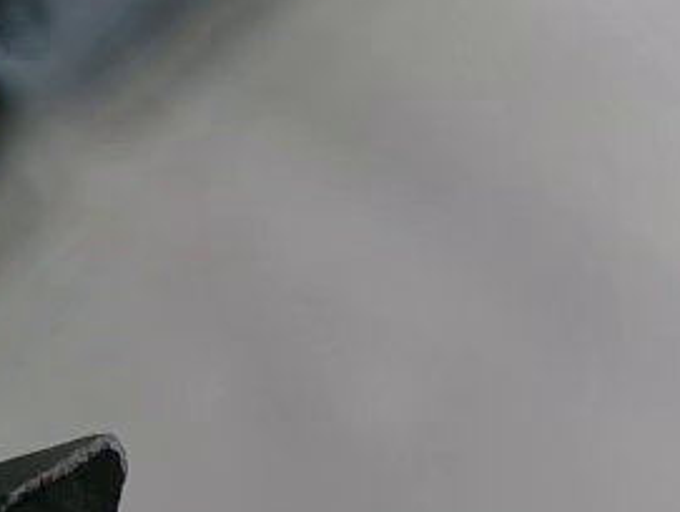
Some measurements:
Operator: Can you tell how far the point at (76, 109) is from the camera? Reply in plain English.
Robot: Roughly 23.8 centimetres from the viewpoint.
Operator: So how far away from us is the point at (86, 377) in this picture? Reply in plain English.
Robot: I'd say 20.2 centimetres.
Operator: please estimate depth for the point at (41, 350)
Reply in plain English.
Robot: Roughly 20.6 centimetres from the viewpoint.
